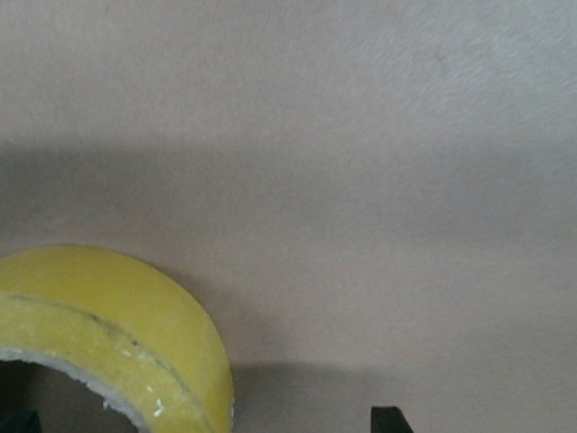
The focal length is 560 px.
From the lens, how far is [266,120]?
0.535ft

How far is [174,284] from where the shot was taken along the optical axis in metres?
0.17

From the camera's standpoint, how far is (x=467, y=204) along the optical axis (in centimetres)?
17.0

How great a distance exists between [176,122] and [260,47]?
0.106ft

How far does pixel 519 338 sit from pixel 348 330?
53 millimetres

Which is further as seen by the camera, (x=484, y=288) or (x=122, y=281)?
(x=484, y=288)

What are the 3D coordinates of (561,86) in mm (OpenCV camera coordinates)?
(78, -37, 166)

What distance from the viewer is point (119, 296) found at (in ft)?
0.45

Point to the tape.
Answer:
[67,343]

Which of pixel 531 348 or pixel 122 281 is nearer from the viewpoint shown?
pixel 122 281

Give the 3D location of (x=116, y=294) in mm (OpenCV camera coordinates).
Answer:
(-43, 20, 137)

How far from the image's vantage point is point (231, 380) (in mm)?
173

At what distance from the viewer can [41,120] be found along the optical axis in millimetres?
160

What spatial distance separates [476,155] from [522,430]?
0.09m

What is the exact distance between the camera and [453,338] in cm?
17.8

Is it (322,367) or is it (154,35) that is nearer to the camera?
(154,35)

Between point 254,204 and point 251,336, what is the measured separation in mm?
41

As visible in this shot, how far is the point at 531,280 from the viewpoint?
17.6cm
